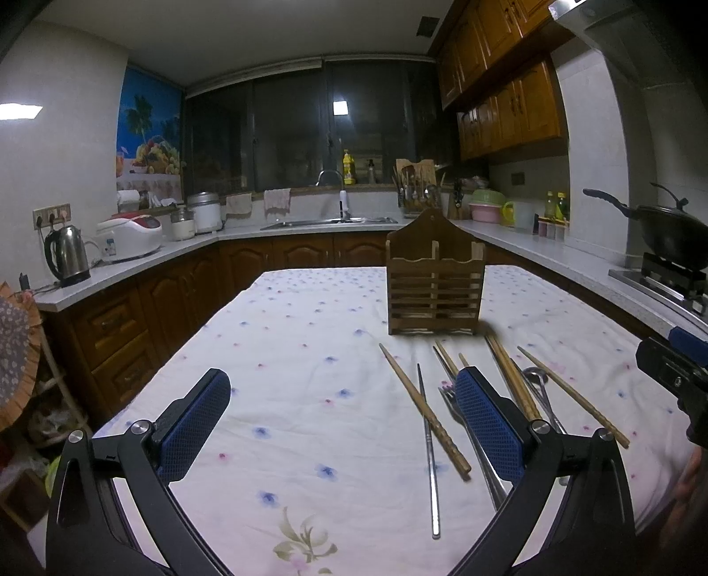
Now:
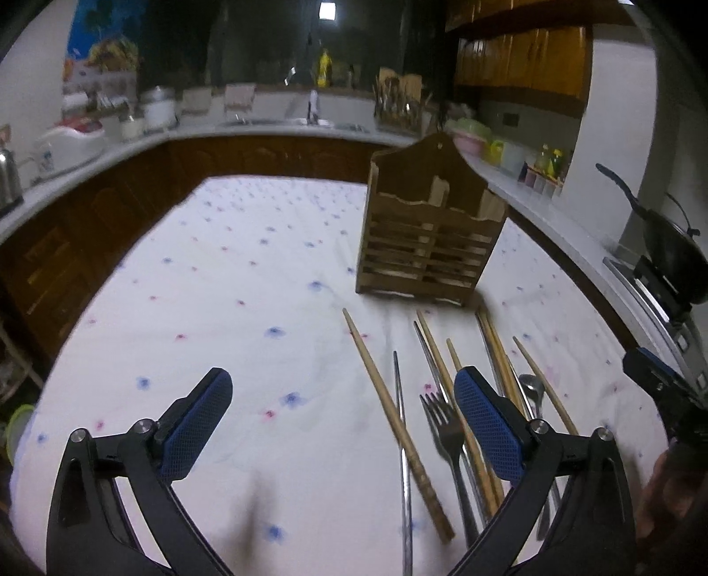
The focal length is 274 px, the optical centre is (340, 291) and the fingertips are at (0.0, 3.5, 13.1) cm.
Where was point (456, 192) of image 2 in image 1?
[450, 247]
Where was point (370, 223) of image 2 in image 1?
[390, 281]
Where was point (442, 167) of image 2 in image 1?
[436, 233]
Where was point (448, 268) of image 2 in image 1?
[453, 304]
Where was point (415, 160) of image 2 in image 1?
[416, 231]
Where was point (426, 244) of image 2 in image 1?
[433, 289]
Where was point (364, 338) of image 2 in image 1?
[395, 358]
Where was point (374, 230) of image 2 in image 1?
[394, 285]
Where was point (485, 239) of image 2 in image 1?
[474, 276]
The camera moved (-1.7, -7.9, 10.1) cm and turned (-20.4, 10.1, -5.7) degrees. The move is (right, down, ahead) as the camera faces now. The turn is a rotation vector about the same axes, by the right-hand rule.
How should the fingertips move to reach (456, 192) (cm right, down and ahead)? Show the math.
Match in image 1: (450, 247)
Lens distortion: too large to triangulate
Depth ≈ 28.4 cm
Right of the camera ≈ 13.5 cm
Down from the camera ≈ -11.5 cm
Offset = (right, down, depth) - fingertips = (13.5, -11.5, 28.4) - (0.0, 3.5, 13.1) = (13.5, -15.0, 15.3) cm
Between the fingers? no
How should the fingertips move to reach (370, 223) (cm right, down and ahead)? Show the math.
Match in image 1: (390, 281)
Lens distortion: small
Corrected for the turn = (390, 281) rotated by (20.4, -10.1, 5.7) degrees = (349, 182)
Parallax in y = 182 - 223 = -41 px
Pixels from centre = 182 - 291 = -109 px
Depth = (focal length * move down - pixels from centre * move ahead) / parallax = (274 * (-7.9) - (-109) * 10.1) / (-41) = (-2164.6 - (-1100.9)) / (-41) = -1063.7 / (-41) = 25.9 cm
Right of the camera = (x - centre x) * depth / focal length = (370 - 340) * 25.9 / 274 = 2.8 cm
Down from the camera = (y - centre y) * depth / focal length = (223 - 291) * 25.9 / 274 = -6.4 cm
Offset = (right, down, depth) - fingertips = (2.8, -6.4, 25.9) - (0.0, 3.5, 13.1) = (2.8, -9.9, 12.8) cm
Between the fingers? no
